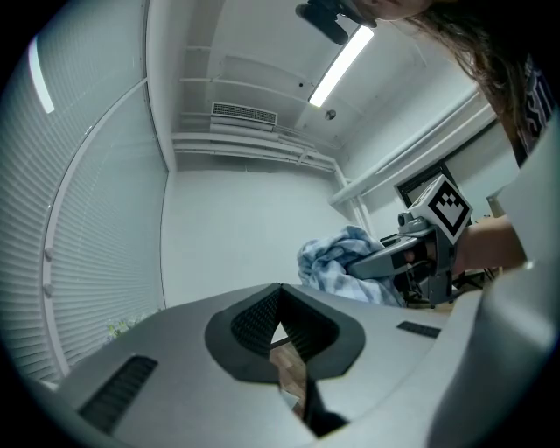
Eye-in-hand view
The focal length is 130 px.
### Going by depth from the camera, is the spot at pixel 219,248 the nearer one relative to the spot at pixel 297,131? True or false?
True

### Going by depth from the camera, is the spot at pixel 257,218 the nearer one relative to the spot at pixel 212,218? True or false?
False

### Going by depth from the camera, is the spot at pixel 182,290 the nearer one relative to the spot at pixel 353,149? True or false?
True

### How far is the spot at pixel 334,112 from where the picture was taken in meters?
1.55

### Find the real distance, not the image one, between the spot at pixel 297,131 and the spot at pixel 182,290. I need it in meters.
2.77

